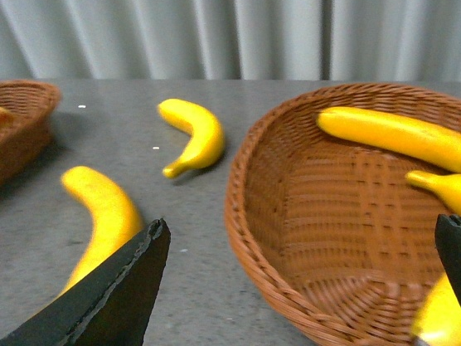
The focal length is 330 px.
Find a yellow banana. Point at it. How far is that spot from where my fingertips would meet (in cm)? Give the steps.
Where the fingertips would meet: pixel (291, 224), depth ≈ 10.0 cm
Yellow banana: pixel (428, 142), depth ≈ 32.5 cm
Ahead = object depth - fingertip depth = 32.5 - 10.0 = 22.5 cm
Right of the fingertips ≈ 15.3 cm
Down from the fingertips ≈ -3.1 cm
Distance = √(ahead² + right² + down²) = √(22.5² + 15.3² + (-3.1)²) = 27.4 cm
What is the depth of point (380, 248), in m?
0.264
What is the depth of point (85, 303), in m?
0.066
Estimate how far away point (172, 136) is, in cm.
46.0
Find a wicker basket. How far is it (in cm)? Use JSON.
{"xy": [330, 231], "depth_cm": 28.1}
